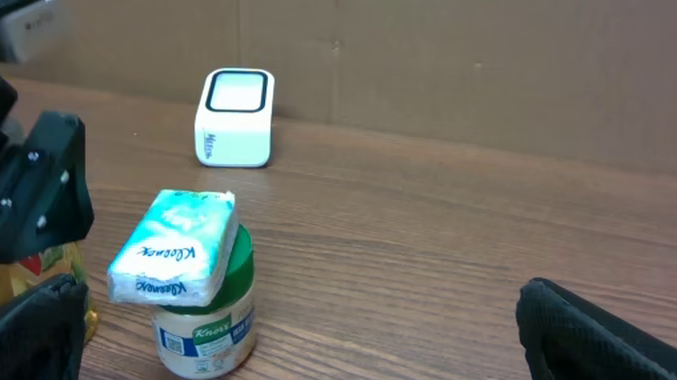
1. quick check: the Kleenex pack at pixel 169,266 left or right of the tool tip
Tell me briefly.
Going by the photo, left.
2. how much further does the gripper need to advance to be level with the Kleenex pack at pixel 169,266
Report lengths in mm. Tell me briefly.
Roughly 94 millimeters ahead of the tips.
3. How far across, left or right, is the small jar at pixel 204,334 from the jaws? Report lengths in mm. Tell me briefly.
For the small jar at pixel 204,334: 63 millimeters left.
4. How deep is the small jar at pixel 204,334 relative to the fingertips, in the gripper's pointing direction? Report lengths in mm. Tell me briefly.
That'd be 108 millimeters.
5. by how far is the small jar at pixel 204,334 above or below the gripper axis in the wrist cam image
Report lengths in mm. Tell me briefly.
Go 135 millimeters down.
